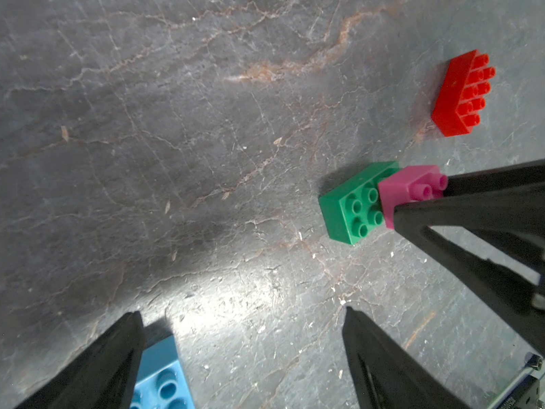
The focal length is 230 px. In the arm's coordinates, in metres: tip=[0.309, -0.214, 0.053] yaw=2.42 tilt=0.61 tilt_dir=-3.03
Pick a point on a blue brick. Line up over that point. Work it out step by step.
Blue brick: at (161, 375)
Going straight down, the gripper lands at: (209, 291)
Error right in the image ≈ -0.029 m
Error up in the image ≈ -0.025 m
Image right, in the arm's axes = (cos(yaw), sin(yaw)) = (cos(2.42), sin(2.42)) = (-0.751, 0.661)
Image up, in the arm's axes = (-sin(yaw), cos(yaw)) = (-0.661, -0.751)
Move = error right · image right + error up · image up = -0.029 · (-0.751, 0.661) + (-0.025) · (-0.661, -0.751) = (0.038, 0.000) m
Target = tip + move = (0.309, -0.214) + (0.038, 0.000) = (0.347, -0.214) m
Length of the move = √(0.038² + 0.000²) = 0.038 m
Lined up before moving (within 0.02 m)? 0.038 ≥ 0.02, so no
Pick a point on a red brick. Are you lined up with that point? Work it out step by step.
Red brick: at (460, 96)
Going straight down, the gripper lands at: (209, 291)
Error right in the image ≈ 0.218 m
Error up in the image ≈ 0.129 m
Image right, in the arm's axes = (cos(yaw), sin(yaw)) = (cos(2.42), sin(2.42)) = (-0.751, 0.661)
Image up, in the arm's axes = (-sin(yaw), cos(yaw)) = (-0.661, -0.751)
Move = error right · image right + error up · image up = 0.218 · (-0.751, 0.661) + 0.129 · (-0.661, -0.751) = (-0.249, 0.047) m
Target = tip + move = (0.309, -0.214) + (-0.249, 0.047) = (0.060, -0.167) m
Length of the move = √((-0.249)² + 0.047²) = 0.253 m
Lined up (within 0.02 m)? 0.253 ≥ 0.02, so no
